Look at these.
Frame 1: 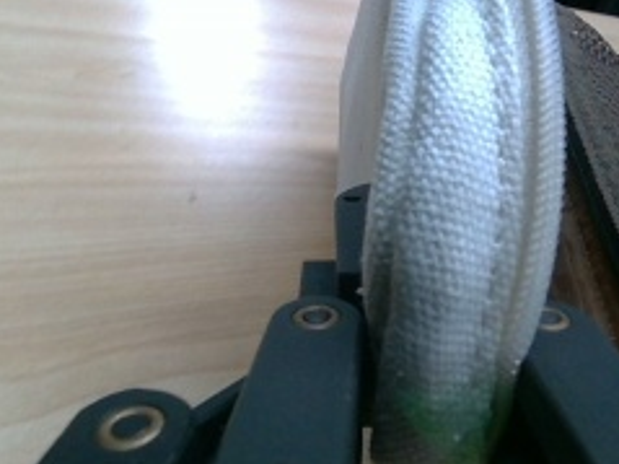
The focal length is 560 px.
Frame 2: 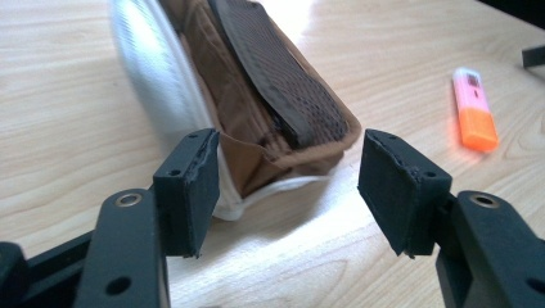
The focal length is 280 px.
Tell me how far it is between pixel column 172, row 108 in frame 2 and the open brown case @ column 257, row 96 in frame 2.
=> Roughly 70 millimeters.
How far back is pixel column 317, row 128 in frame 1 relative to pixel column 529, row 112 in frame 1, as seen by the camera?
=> Roughly 219 millimeters.
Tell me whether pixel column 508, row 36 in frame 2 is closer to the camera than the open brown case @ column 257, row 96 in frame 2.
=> No.
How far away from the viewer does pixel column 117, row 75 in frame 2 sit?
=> Roughly 240 millimeters.
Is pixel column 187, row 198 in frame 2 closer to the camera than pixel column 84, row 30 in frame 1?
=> Yes.
